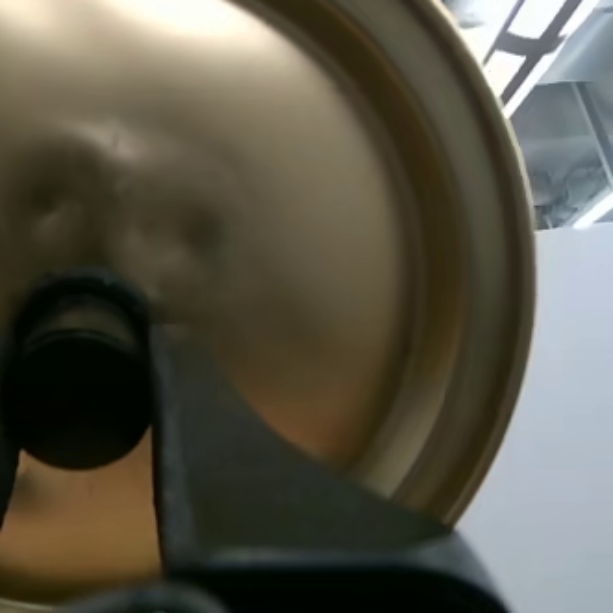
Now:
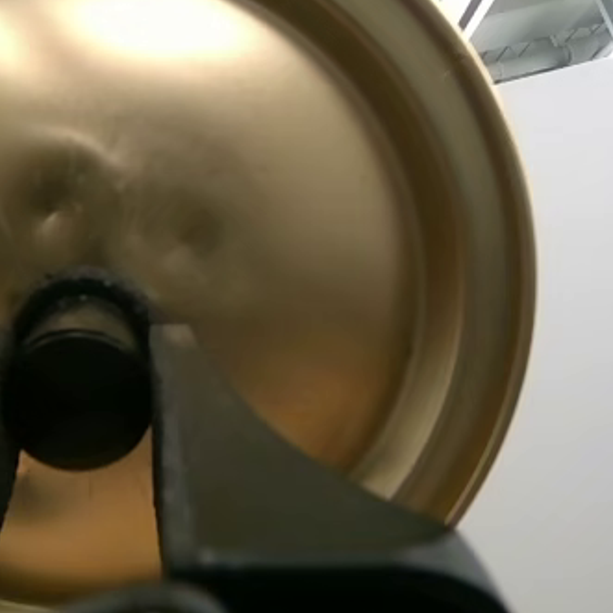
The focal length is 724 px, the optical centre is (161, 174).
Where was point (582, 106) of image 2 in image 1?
[566, 267]
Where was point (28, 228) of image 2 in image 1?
moved
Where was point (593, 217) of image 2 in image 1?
[569, 375]
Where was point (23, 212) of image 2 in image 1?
moved
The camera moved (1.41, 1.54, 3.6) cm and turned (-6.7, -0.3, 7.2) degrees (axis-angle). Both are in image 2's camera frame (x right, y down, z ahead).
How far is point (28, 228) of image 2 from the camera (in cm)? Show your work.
Match in image 1: it moved, so can't triangulate
Estimated depth ≈ 14.3 cm
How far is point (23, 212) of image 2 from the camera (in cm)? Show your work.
Match in image 1: it moved, so can't triangulate
Estimated depth ≈ 14.3 cm
